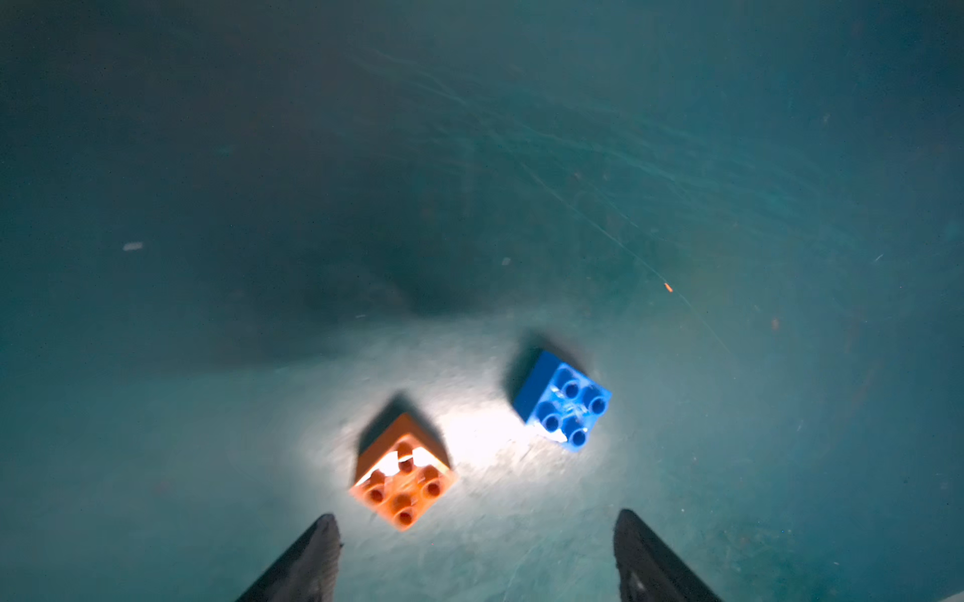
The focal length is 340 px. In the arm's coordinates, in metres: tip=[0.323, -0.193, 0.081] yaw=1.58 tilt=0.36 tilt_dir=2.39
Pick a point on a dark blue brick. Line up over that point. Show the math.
Dark blue brick: pixel (563, 405)
Where the gripper would land: (442, 402)
Error right in the picture ~ 0.051 m
Error up in the picture ~ 0.002 m
Picture right, in the arm's axes = (cos(yaw), sin(yaw)) = (cos(1.58), sin(1.58)) = (-0.009, 1.000)
Picture up, in the arm's axes = (-sin(yaw), cos(yaw)) = (-1.000, -0.009)
Move = error right * picture right + error up * picture up = 0.051 * (-0.009, 1.000) + 0.002 * (-1.000, -0.009) = (-0.002, 0.051) m
New position = tip + move = (0.323, -0.193) + (-0.002, 0.051) = (0.321, -0.142) m
Length of the move = sqrt((-0.002)**2 + 0.051**2) = 0.051 m
Lined up before moving (within 0.02 m)? 0.051 >= 0.02, so no
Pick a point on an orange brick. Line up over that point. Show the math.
Orange brick: pixel (402, 477)
Where the gripper would land: (442, 402)
Error right in the picture ~ -0.020 m
Error up in the picture ~ -0.020 m
Picture right, in the arm's axes = (cos(yaw), sin(yaw)) = (cos(1.58), sin(1.58)) = (-0.009, 1.000)
Picture up, in the arm's axes = (-sin(yaw), cos(yaw)) = (-1.000, -0.009)
Move = error right * picture right + error up * picture up = -0.020 * (-0.009, 1.000) + (-0.020) * (-1.000, -0.009) = (0.020, -0.020) m
New position = tip + move = (0.323, -0.193) + (0.020, -0.020) = (0.343, -0.213) m
Length of the move = sqrt(0.020**2 + (-0.020)**2) = 0.028 m
Lined up before moving (within 0.02 m)? 0.028 >= 0.02, so no
